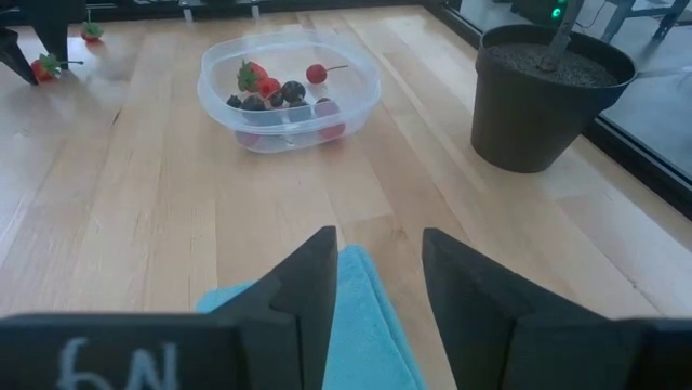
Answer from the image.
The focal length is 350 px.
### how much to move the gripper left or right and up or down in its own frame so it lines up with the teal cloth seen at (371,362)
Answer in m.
Right by 0.002 meters / down by 0.087 meters.

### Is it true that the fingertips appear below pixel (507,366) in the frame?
No.

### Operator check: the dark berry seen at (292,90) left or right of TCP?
Left.

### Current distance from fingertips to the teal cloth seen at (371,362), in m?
0.097 meters.

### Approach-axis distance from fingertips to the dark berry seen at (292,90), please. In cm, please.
29.1 centimeters.

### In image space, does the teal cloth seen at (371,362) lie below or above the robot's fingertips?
Below.

